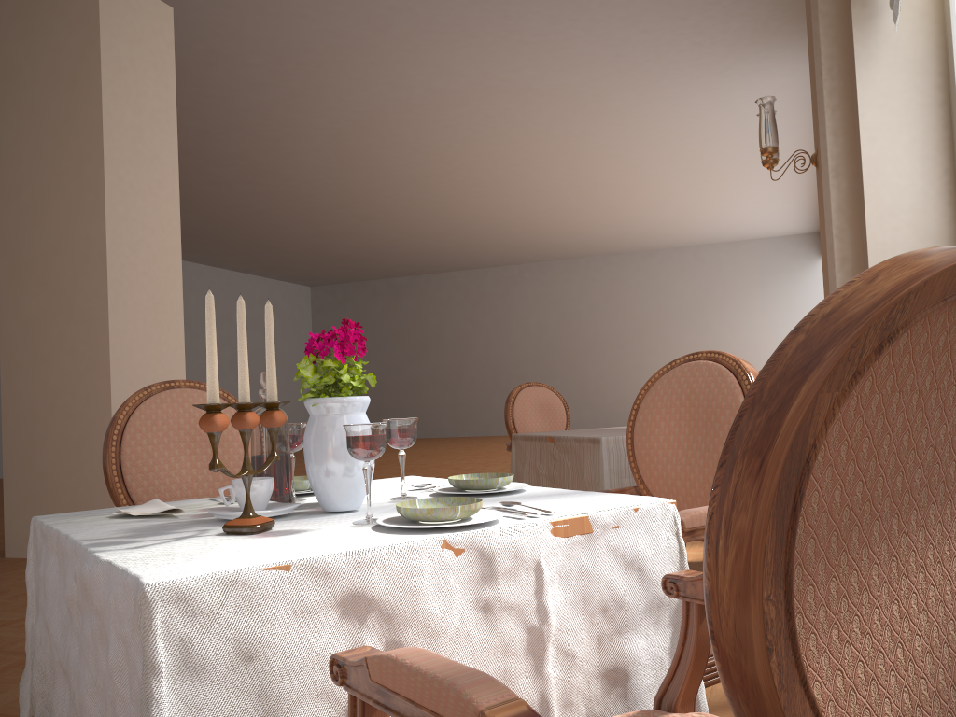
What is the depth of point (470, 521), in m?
1.108
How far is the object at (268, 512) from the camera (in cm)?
125.6
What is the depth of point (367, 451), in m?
1.100
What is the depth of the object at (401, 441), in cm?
139.1
